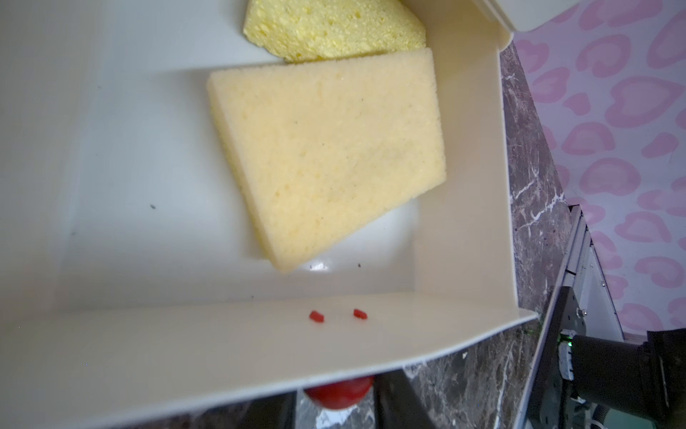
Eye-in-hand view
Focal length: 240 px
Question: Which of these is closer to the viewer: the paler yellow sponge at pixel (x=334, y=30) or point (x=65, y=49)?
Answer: point (x=65, y=49)

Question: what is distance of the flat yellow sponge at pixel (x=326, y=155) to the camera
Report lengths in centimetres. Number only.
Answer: 11.3

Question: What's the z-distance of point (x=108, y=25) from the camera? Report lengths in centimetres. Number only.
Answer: 9.1

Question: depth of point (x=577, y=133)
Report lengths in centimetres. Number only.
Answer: 43.1

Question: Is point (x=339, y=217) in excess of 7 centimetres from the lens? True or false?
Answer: True

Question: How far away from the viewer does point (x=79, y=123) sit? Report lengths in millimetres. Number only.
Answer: 83

